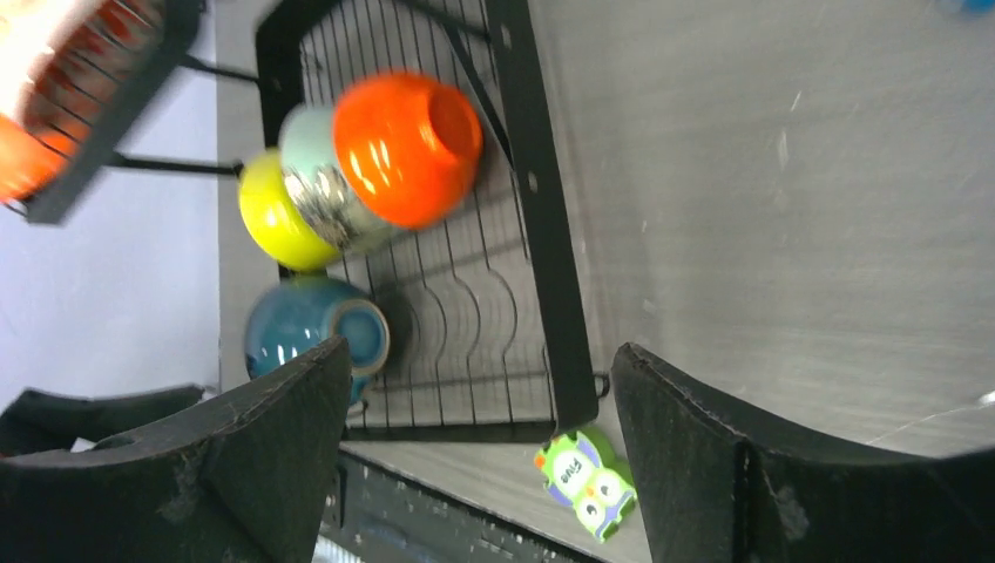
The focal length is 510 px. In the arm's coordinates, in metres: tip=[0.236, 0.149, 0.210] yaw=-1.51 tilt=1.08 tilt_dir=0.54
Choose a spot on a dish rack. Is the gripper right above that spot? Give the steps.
Dish rack: pixel (488, 380)
Going straight down, the gripper lands at: (703, 323)
Error right in the picture ≈ -0.166 m
Error up in the picture ≈ -0.050 m
Picture right, in the arm's axes = (cos(yaw), sin(yaw)) = (cos(-1.51), sin(-1.51)) = (0.061, -0.998)
Picture up, in the arm's axes = (-sin(yaw), cos(yaw)) = (0.998, 0.061)
Move = error right · picture right + error up · picture up = -0.166 · (0.061, -0.998) + (-0.050) · (0.998, 0.061) = (-0.060, 0.163) m
New position = tip + move = (0.236, 0.149) + (-0.060, 0.163) = (0.176, 0.312) m
Distance to move = √((-0.060)² + 0.163²) = 0.174 m
Lined up (within 0.02 m)? 0.174 ≥ 0.02, so no
